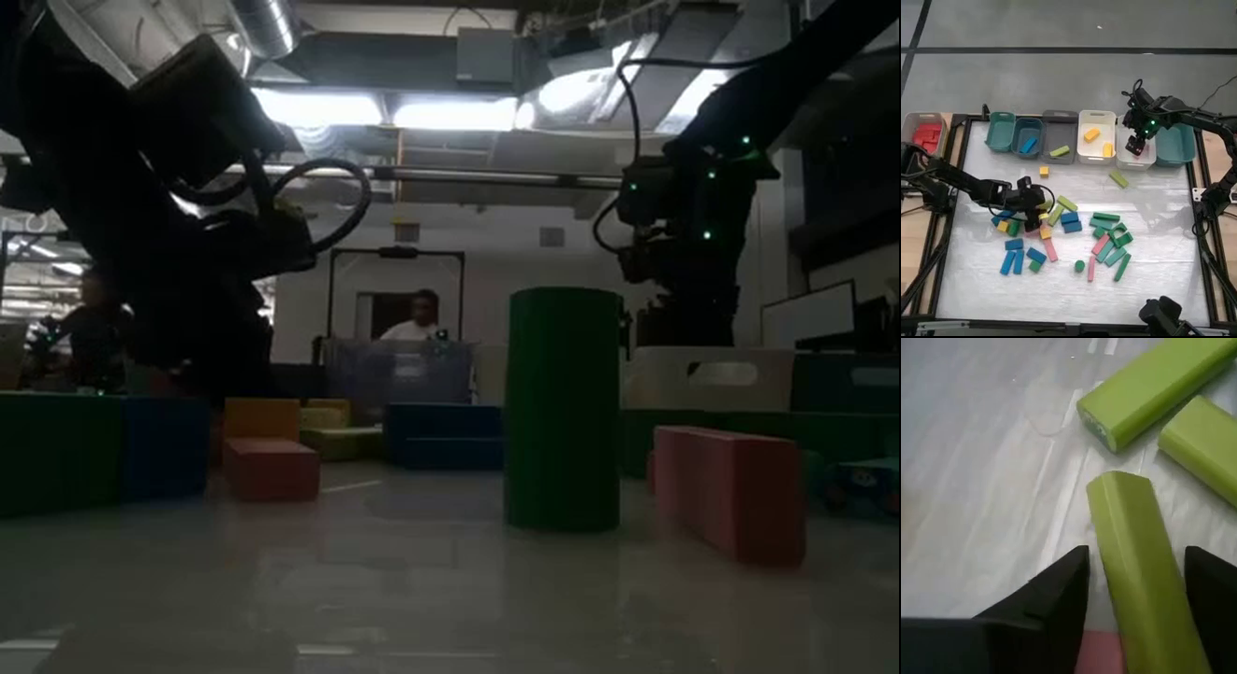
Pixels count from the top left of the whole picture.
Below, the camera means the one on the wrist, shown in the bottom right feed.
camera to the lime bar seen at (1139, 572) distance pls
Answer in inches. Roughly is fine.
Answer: 3 inches or so.
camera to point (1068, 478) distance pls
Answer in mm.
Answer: Roughly 123 millimetres.
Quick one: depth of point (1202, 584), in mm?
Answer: I'd estimate 83 millimetres.
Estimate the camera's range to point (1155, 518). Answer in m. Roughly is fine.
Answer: Point (1155, 518) sits about 0.10 metres away.
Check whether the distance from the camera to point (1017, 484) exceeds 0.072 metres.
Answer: yes
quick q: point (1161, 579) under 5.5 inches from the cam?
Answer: yes
